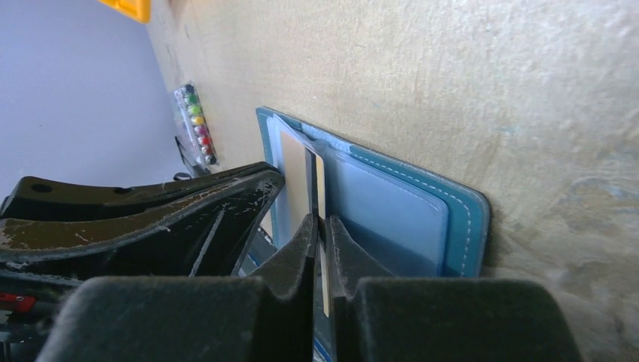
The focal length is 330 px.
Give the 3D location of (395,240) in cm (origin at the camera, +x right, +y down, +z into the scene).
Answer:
(2.5, 1.9, 11.7)

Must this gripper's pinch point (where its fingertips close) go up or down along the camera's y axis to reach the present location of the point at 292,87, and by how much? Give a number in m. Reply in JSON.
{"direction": "up", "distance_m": 0.064}

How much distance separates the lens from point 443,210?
3.64 inches

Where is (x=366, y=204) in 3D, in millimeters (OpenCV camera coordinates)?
(16, 7, 127)

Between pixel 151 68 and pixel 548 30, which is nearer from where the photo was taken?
pixel 548 30

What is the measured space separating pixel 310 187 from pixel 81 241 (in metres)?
0.10

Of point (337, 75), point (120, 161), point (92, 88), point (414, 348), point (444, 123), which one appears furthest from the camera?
point (120, 161)

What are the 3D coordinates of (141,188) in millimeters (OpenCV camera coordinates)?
(-98, 1, 172)

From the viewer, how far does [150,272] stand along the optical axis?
0.16 m

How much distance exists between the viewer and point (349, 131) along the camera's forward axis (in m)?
0.13

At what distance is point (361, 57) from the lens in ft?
0.36

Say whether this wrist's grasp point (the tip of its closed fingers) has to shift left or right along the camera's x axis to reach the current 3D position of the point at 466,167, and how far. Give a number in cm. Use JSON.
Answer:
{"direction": "right", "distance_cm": 3.9}

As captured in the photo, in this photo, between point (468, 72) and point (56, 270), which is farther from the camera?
point (56, 270)

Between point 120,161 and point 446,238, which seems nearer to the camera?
point 446,238

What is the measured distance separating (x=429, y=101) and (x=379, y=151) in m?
0.03

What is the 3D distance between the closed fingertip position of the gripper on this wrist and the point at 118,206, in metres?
0.10

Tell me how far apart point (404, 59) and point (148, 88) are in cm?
66.9

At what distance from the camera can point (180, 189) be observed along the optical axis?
0.558 feet

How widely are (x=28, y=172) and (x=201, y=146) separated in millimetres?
419

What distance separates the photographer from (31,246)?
0.401ft

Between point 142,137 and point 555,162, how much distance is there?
724 millimetres

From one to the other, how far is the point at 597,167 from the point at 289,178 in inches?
5.51

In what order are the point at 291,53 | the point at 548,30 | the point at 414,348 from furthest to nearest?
the point at 291,53 → the point at 548,30 → the point at 414,348

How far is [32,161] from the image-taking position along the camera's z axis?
1.873 feet

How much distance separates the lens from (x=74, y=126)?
0.59m

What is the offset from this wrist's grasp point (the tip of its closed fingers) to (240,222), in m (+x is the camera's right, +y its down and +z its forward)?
(-0.045, 0.005, 0.030)

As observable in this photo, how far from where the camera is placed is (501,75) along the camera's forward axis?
7.2 centimetres
